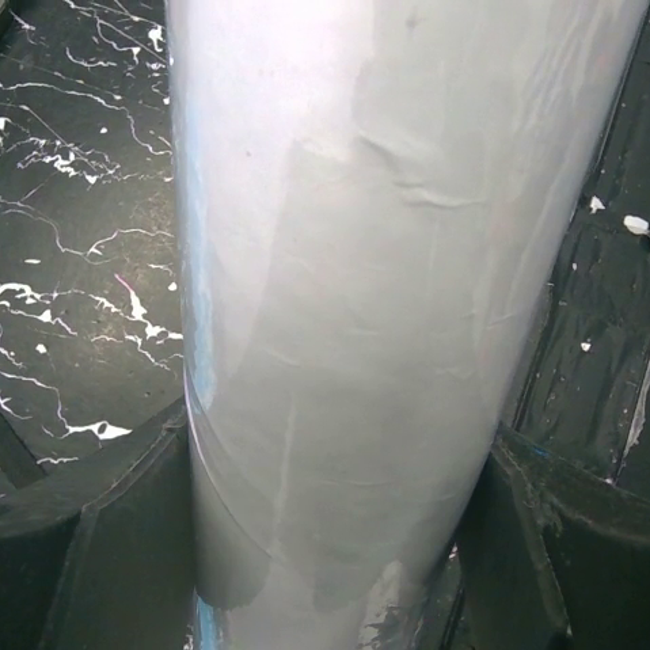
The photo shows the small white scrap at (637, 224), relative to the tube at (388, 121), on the right.
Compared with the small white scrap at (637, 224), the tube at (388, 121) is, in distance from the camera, closer.
